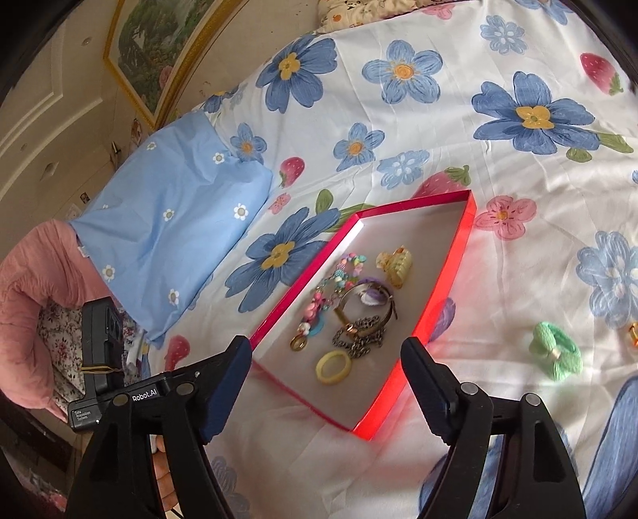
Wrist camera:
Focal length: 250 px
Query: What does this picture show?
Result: A black two-fingered gripper is held over a bed with floral bedding, where an open box holds bracelets and hair accessories.
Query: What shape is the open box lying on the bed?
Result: The box is rectangular.
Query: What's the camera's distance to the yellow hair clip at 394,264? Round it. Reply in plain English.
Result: Close to 10 inches.
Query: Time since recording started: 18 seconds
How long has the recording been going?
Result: It has been going for 18 seconds.
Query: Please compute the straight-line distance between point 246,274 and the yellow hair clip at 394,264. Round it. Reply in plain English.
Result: About 14 inches.
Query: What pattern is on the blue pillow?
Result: It has small white flowers scattered over plain blue fabric.
